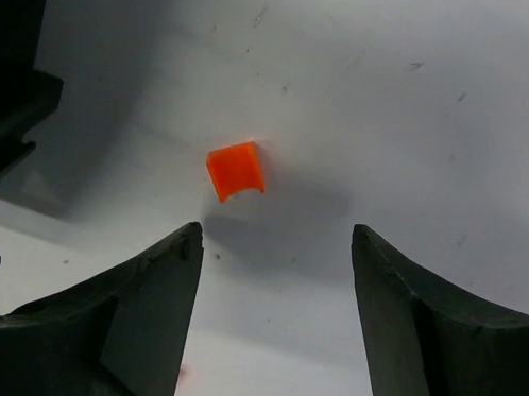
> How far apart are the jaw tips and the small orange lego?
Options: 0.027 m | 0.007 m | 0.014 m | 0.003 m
0.027 m
